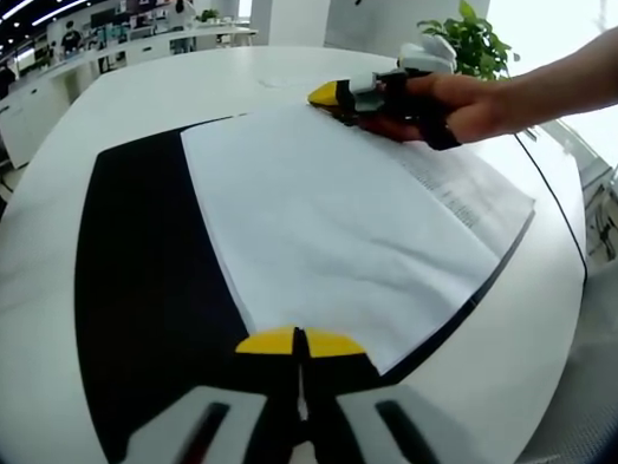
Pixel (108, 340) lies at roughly 10 centimetres from the camera.
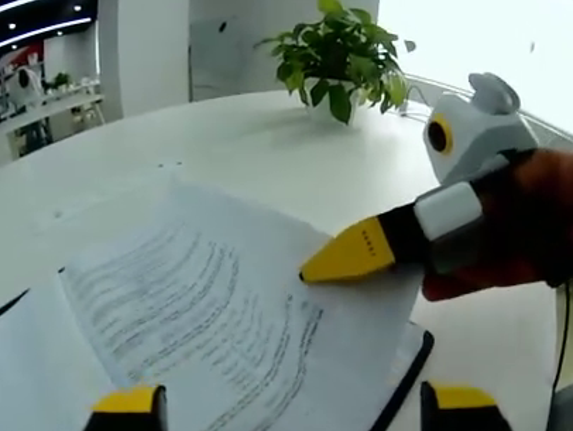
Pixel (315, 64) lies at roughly 68 centimetres from the camera.
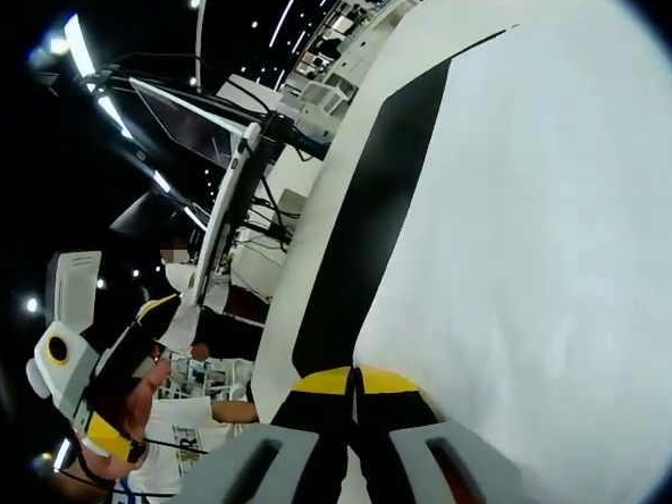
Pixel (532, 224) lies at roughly 6 centimetres from the camera.
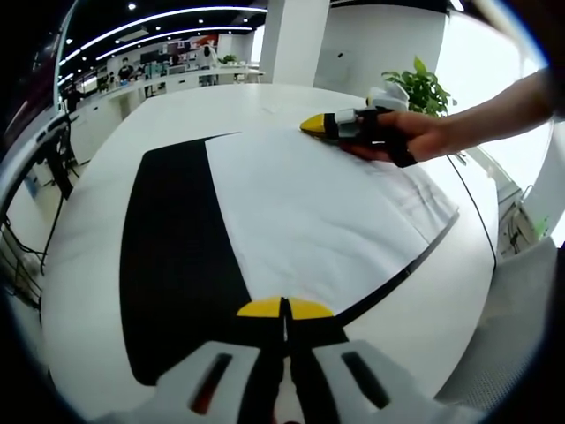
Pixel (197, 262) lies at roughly 13 centimetres from the camera.
